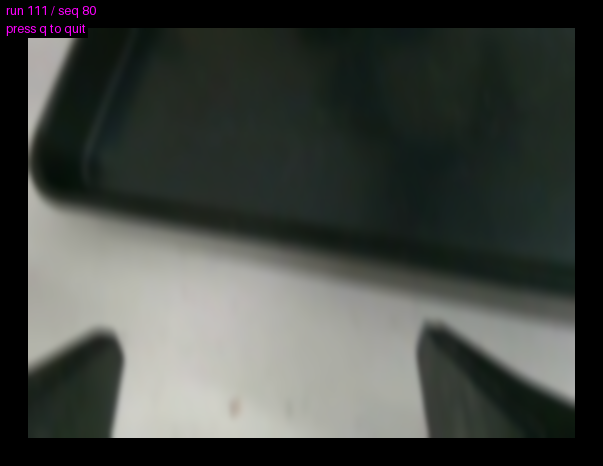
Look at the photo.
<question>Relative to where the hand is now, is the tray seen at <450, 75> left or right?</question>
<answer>right</answer>
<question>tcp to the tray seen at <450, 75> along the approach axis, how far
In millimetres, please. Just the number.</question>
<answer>143</answer>
